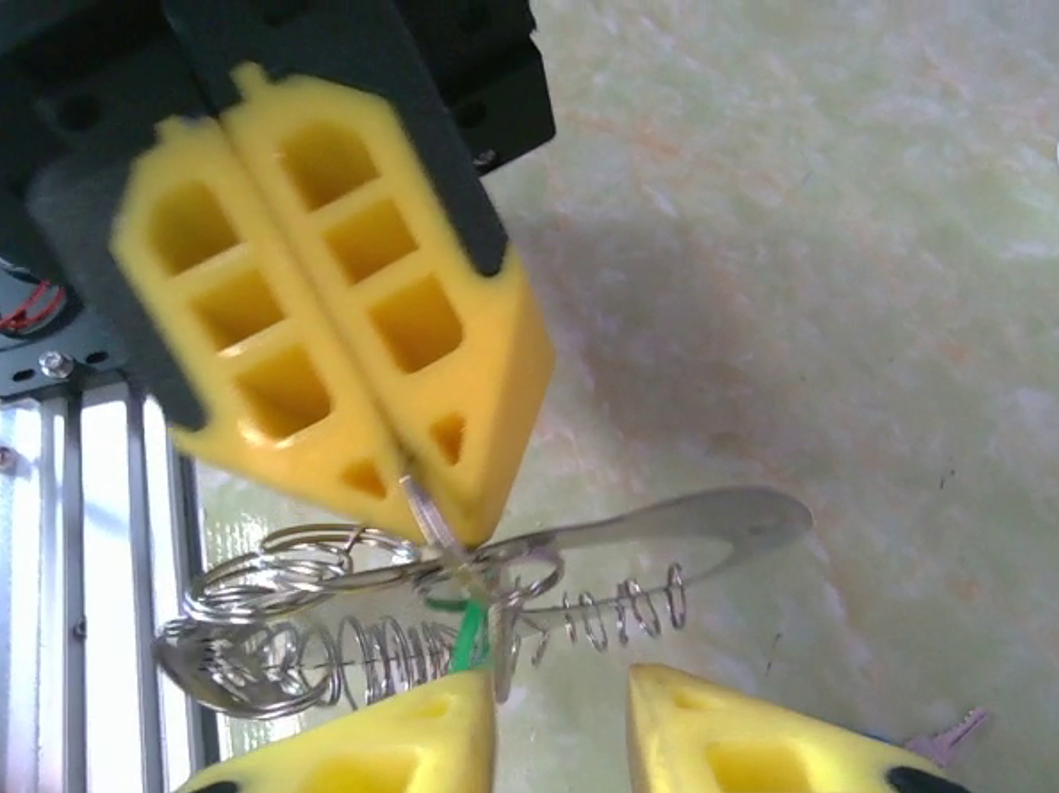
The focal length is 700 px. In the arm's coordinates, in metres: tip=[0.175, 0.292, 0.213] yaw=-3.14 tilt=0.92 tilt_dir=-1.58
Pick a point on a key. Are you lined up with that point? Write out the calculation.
Key: pixel (942, 740)
Going straight down, the gripper lands at: (559, 764)
Offset right in the picture ≈ 0.152 m
Offset up in the picture ≈ 0.006 m
Picture right, in the arm's axes = (cos(yaw), sin(yaw)) = (cos(-3.14), sin(-3.14)) = (-1.000, -0.002)
Picture up, in the arm's axes = (-sin(yaw), cos(yaw)) = (0.002, -1.000)
Move = offset right · picture right + offset up · picture up = 0.152 · (-1.000, -0.002) + 0.006 · (0.002, -1.000) = (-0.152, -0.006) m
Goal = tip + move = (0.175, 0.292) + (-0.152, -0.006) = (0.023, 0.286) m
Length of the move = √((-0.152)² + (-0.006)²) = 0.152 m
Lined up (within 0.02 m)? 0.152 ≥ 0.02, so no
